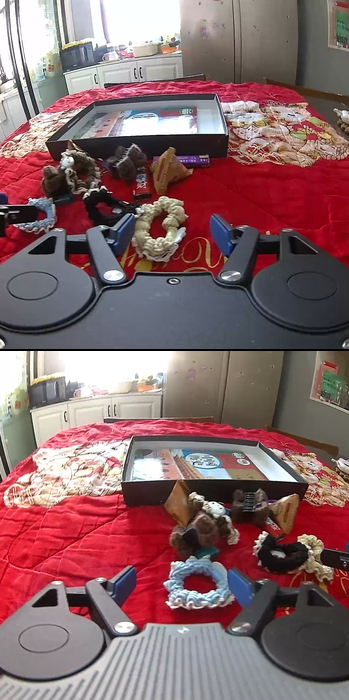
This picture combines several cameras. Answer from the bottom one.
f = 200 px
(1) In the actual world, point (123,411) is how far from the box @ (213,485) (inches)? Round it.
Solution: 68
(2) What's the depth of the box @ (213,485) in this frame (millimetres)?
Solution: 279
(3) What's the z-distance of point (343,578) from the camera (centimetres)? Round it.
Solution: 19
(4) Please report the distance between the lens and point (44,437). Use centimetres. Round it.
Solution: 162
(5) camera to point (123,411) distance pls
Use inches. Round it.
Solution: 63
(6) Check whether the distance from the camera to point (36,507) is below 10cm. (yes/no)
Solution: No
